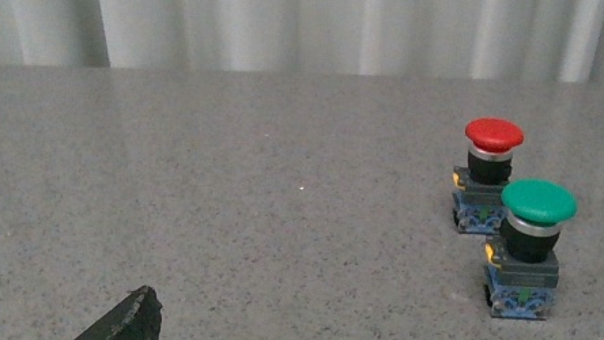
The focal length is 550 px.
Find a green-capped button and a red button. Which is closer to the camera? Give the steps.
Green-capped button: pixel (536, 200), depth ~ 27.0 cm
Red button: pixel (494, 135), depth ~ 35.1 cm
Compare the depths: 27.0 < 35.1
Closer to the camera: green-capped button
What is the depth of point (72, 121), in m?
0.530
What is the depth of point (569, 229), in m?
0.385
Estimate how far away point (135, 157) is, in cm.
46.8
